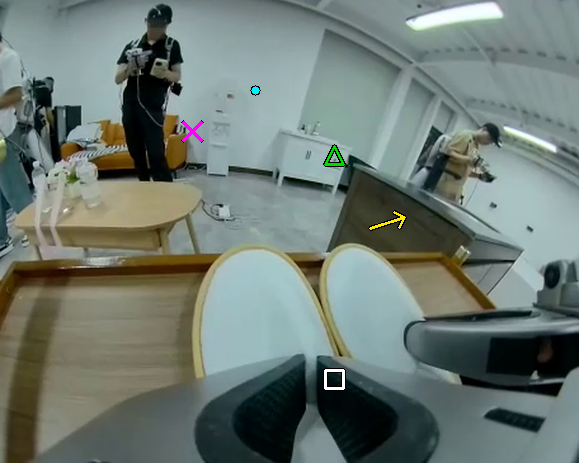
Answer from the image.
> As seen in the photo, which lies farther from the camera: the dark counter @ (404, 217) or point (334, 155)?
Probably point (334, 155).
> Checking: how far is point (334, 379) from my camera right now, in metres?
Its depth is about 0.07 m.
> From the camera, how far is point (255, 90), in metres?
2.47 m from the camera.
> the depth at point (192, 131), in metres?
Looks like 2.57 m.
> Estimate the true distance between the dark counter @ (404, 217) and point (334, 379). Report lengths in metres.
The distance is about 0.49 m.
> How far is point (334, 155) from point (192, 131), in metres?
It comes to 2.08 m.
